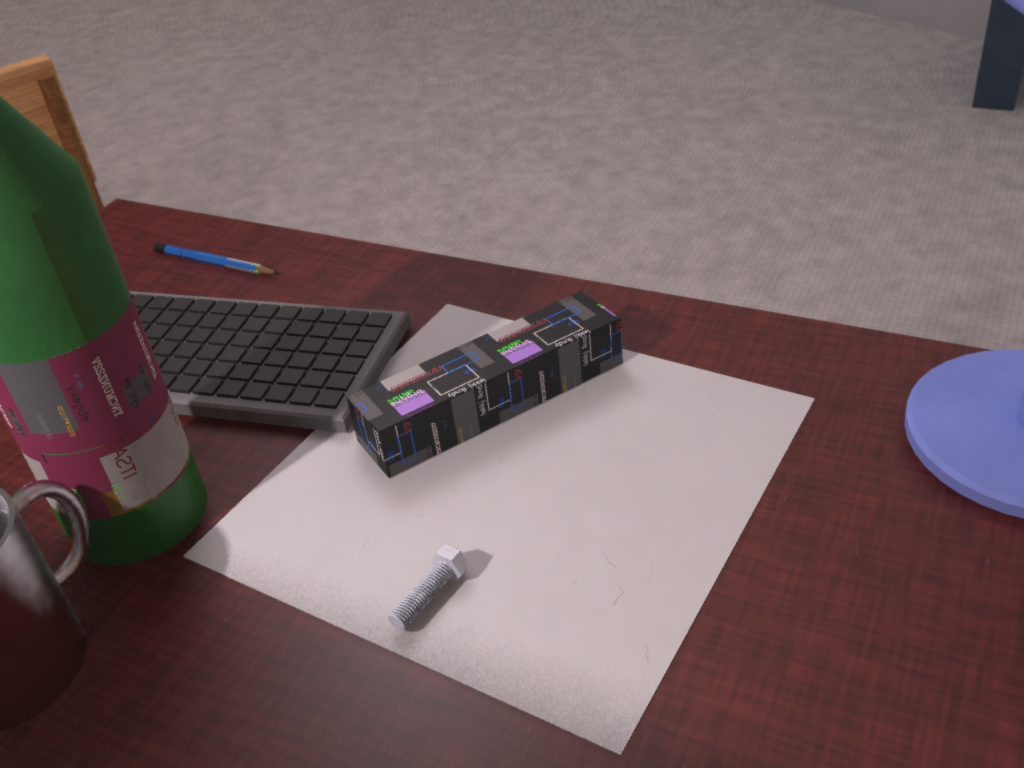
The pencil at pixel (212, 259) is how far from the camera, in centimeters?
90.2
Distance of the mug at pixel (37, 607) relative to the bolt at pixel (430, 585), in centimeters?
20.4
How far does the camera sit from the bolt at pixel (430, 585), in centimeters?
57.4
Compared with the mug at pixel (37, 607), is the box at pixel (484, 382) closer to the camera?
no
Okay, how far behind point (110, 323) does point (363, 397) sit, in centimeters?
11.7
What's the distance from my viewpoint to point (609, 278), in centimeters?
256.2
Tell me how far it is between the box at pixel (484, 382) and the pencil at pixel (212, 259). (Unit: centimeters)
35.2
Range to point (74, 352), in centimeters?
54.1
